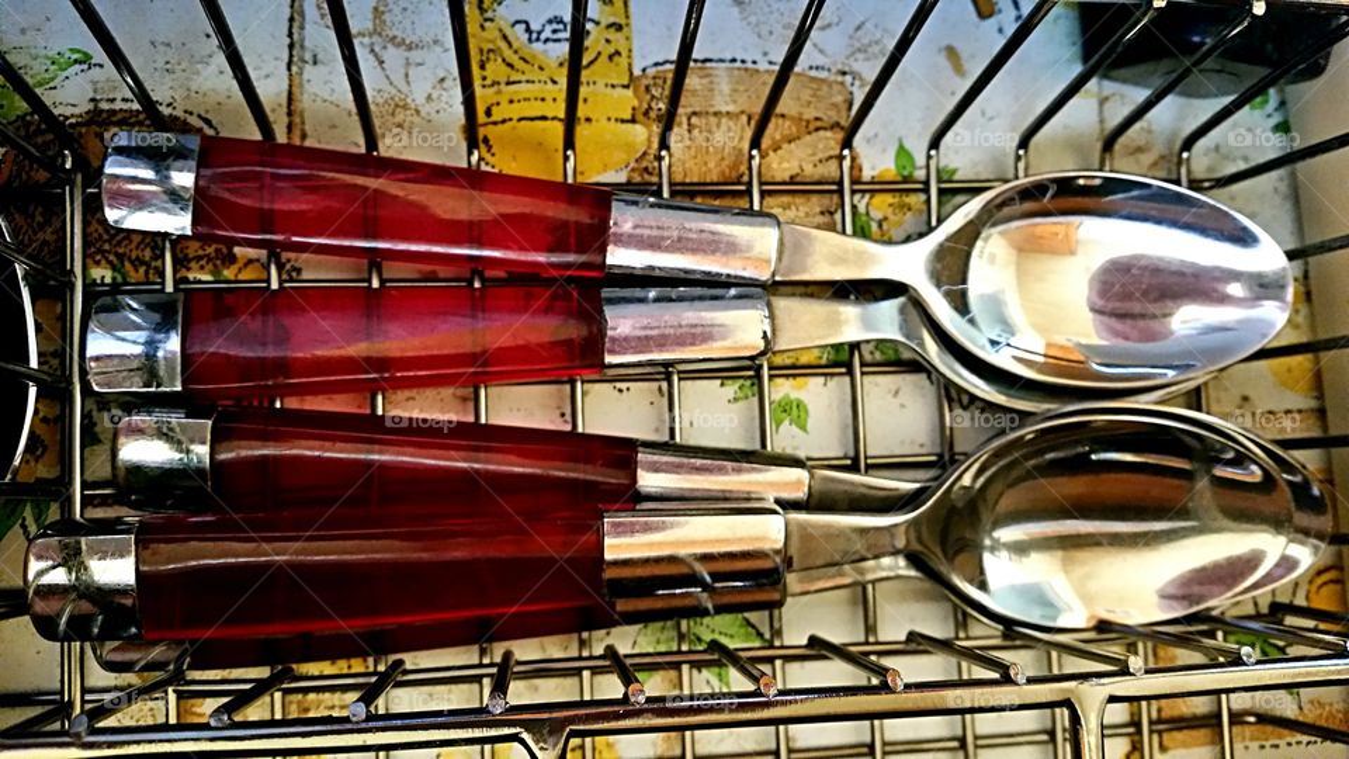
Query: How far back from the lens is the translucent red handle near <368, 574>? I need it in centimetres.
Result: 25.4
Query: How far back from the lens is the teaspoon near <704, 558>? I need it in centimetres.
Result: 25.7
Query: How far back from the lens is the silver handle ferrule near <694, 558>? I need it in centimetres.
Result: 25.6
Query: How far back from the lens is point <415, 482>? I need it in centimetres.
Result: 26.7
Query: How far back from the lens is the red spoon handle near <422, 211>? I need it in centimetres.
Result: 26.8
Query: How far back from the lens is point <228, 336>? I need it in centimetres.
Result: 26.3
